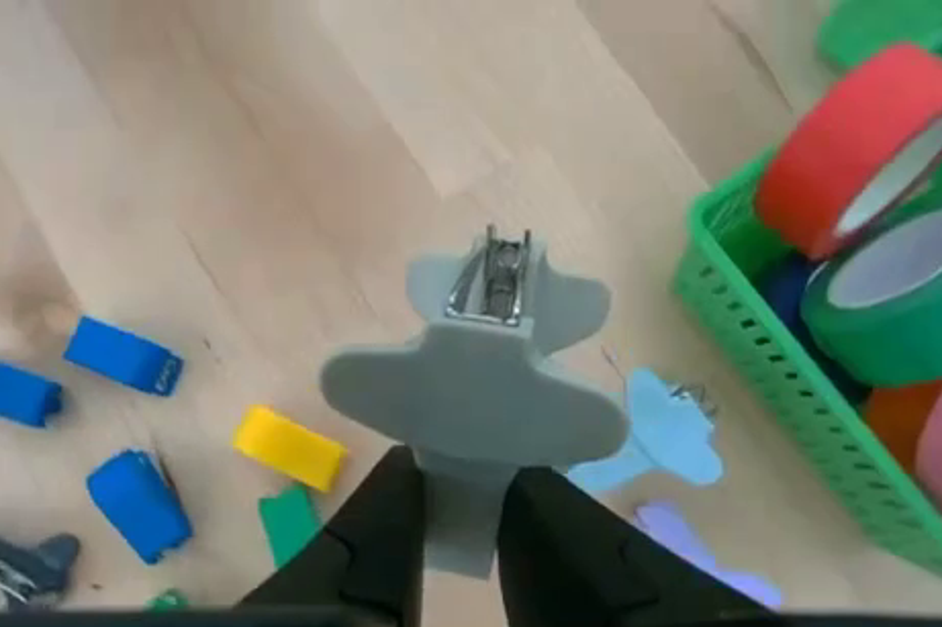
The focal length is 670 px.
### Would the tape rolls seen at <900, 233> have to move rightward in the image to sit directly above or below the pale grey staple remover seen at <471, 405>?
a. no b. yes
a.

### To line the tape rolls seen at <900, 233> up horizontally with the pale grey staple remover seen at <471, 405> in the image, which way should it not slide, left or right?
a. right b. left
a.

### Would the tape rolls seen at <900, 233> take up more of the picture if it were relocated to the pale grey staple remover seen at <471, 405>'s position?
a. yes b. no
a.

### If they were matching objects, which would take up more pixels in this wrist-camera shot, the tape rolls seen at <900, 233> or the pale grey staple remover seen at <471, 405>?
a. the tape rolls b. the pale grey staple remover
b.

